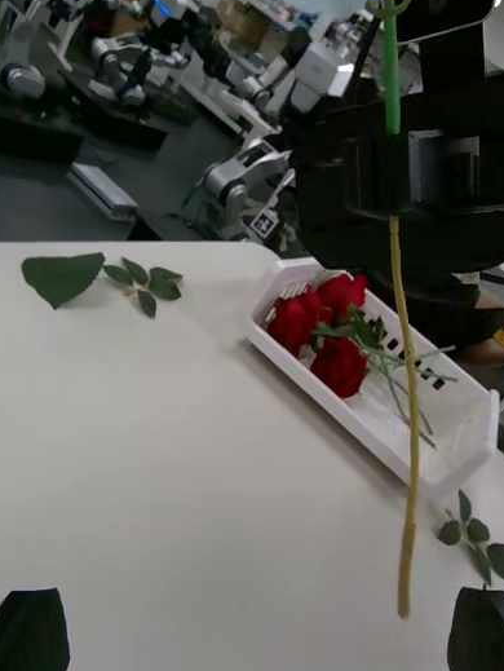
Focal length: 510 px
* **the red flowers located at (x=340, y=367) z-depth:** 0.678 metres
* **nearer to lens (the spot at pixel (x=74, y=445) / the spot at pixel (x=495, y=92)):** The spot at pixel (x=495, y=92)
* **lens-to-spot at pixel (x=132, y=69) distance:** 3.595 metres
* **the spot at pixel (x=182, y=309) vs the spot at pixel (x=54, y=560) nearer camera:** The spot at pixel (x=54, y=560)
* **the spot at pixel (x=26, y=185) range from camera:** 2.482 metres
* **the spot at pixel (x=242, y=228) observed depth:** 2.486 metres
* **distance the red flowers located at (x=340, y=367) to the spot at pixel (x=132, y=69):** 3.612 metres
